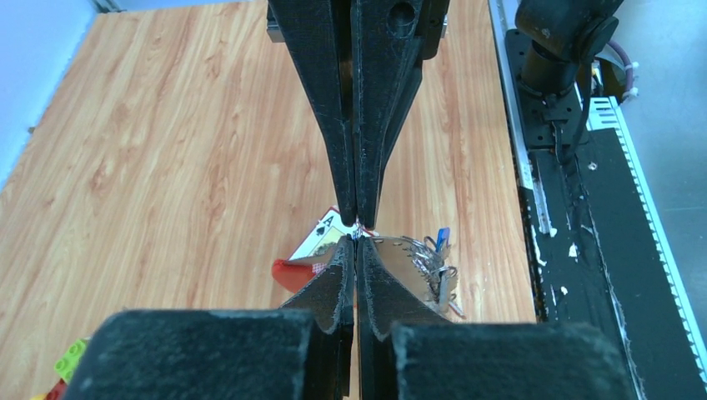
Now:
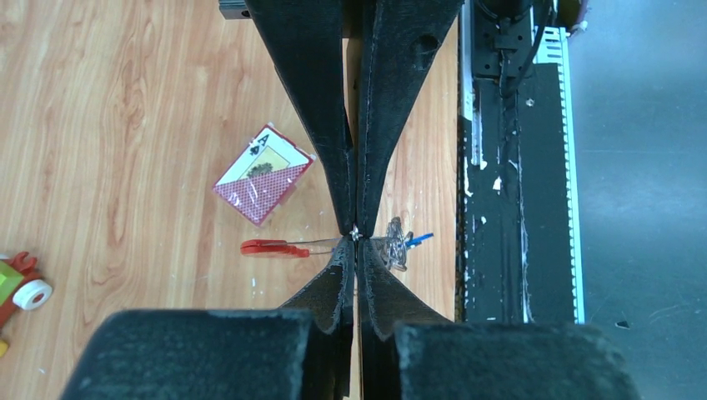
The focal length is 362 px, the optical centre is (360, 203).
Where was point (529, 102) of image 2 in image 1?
[592, 166]
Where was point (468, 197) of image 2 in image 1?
[542, 267]
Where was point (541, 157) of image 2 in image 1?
[618, 219]
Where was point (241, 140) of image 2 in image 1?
[308, 223]
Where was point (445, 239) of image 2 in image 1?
[523, 313]
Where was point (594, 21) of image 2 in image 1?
[645, 87]
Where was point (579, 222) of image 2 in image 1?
[684, 290]
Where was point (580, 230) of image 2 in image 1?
[689, 298]
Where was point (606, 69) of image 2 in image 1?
[671, 127]
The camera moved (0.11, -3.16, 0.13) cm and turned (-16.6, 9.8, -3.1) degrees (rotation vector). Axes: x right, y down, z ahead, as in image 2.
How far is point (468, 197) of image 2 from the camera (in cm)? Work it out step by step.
Same point in image 1: (542, 267)
Lens distortion: small
Without the rotation = (542, 267) rotated by (16.6, -9.8, 3.1) degrees = (467, 168)
Shift in y = 168 - 197 = -29 px
Pixels from centre = 168 - 203 = -35 px
Depth = (focal length * move down - pixels from centre * move ahead) / shift = (362 * (-3.16) - (-35) * 0.13) / (-29) = (-1143.92 - (-4.55)) / (-29) = -1139.37 / (-29) = 39.3 cm
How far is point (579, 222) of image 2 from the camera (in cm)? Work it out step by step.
Same point in image 1: (684, 290)
Lens distortion: small
Without the rotation = (684, 290) rotated by (16.6, -9.8, 3.1) degrees = (578, 193)
Shift in y = 193 - 222 = -29 px
Pixels from centre = 193 - 203 = -10 px
Depth = (focal length * move down - pixels from centre * move ahead) / shift = (362 * (-3.16) - (-10) * 0.13) / (-29) = (-1143.92 - (-1.3)) / (-29) = -1142.62 / (-29) = 39.4 cm
